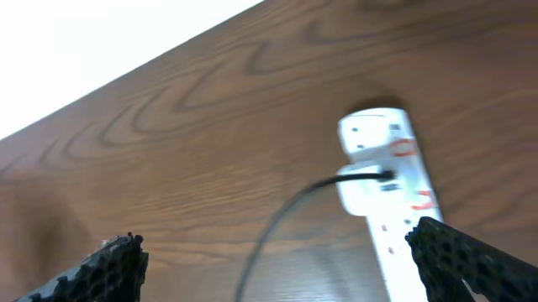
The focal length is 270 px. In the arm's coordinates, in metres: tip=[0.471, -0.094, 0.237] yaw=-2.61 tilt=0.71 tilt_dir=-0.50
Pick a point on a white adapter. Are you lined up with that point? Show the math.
White adapter: at (395, 201)
Spot straight below the gripper: (353, 212)
Error right in the picture: about 0.045 m
Error up in the picture: about 0.014 m
Picture right, in the arm's axes = (cos(yaw), sin(yaw)) = (cos(-2.61), sin(-2.61)) = (-0.862, -0.507)
Picture up, in the arm's axes = (-sin(yaw), cos(yaw)) = (0.507, -0.862)
Move = error right * picture right + error up * picture up = 0.045 * (-0.862, -0.507) + 0.014 * (0.507, -0.862) = (-0.032, -0.035) m
Goal = tip + move = (0.471, -0.094) + (-0.032, -0.035) = (0.439, -0.129) m
Distance to move = sqrt((-0.032)^2 + (-0.035)^2) = 0.047 m
Lined up (within 0.02 m)? 0.047 >= 0.02, so no
